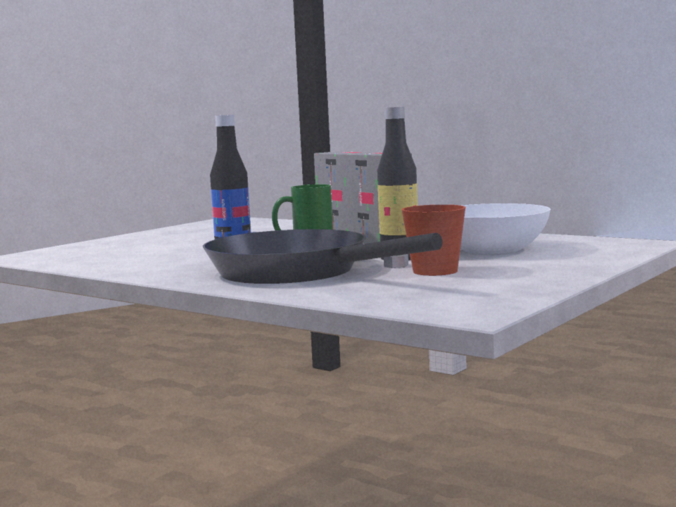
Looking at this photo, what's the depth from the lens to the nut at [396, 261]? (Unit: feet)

4.2 ft

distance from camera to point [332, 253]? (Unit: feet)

3.9 ft

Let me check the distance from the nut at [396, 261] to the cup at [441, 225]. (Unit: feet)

0.4 ft

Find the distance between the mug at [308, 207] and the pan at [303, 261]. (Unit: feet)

0.9 ft

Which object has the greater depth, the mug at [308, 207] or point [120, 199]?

point [120, 199]

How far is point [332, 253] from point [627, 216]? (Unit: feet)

17.1 ft

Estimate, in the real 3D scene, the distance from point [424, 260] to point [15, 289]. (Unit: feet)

11.1 ft

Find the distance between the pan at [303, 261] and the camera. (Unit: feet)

3.9 ft

